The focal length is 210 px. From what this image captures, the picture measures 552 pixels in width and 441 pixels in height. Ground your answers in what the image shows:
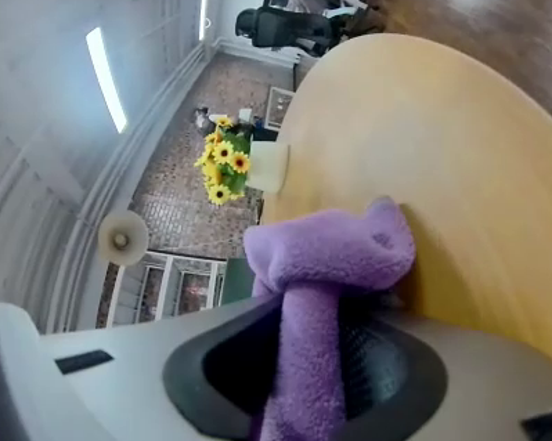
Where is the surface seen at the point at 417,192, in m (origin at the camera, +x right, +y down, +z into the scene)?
(0.072, -0.013, 0.091)

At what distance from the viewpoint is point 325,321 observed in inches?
3.32

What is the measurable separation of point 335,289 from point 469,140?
0.09 meters

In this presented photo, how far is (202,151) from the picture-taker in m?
3.21

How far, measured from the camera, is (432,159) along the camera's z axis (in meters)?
0.08

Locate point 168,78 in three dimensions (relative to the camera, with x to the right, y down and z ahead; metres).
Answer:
(-2.050, -2.487, 3.129)

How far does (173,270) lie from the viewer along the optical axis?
2.05m

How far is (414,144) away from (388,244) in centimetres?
5.5

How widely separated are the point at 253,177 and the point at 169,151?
3319 mm

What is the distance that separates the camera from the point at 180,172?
3.00 m

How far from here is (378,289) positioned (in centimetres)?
8.8

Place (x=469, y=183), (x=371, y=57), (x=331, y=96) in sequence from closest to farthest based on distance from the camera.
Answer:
1. (x=469, y=183)
2. (x=371, y=57)
3. (x=331, y=96)

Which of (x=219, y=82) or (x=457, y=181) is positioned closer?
(x=457, y=181)

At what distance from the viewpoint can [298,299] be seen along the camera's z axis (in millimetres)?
87

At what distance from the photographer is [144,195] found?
2.76 meters

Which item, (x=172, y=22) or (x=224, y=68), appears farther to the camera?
(x=224, y=68)

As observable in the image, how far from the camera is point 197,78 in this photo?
3.88 meters

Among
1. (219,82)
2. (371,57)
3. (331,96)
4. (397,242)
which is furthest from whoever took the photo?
(219,82)

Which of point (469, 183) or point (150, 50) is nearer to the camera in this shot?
point (469, 183)

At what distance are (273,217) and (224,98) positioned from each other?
4.22m

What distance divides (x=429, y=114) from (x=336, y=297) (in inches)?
3.93

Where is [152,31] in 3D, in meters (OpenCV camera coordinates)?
(-2.045, -2.805, 2.276)

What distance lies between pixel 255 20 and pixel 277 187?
1.59 m
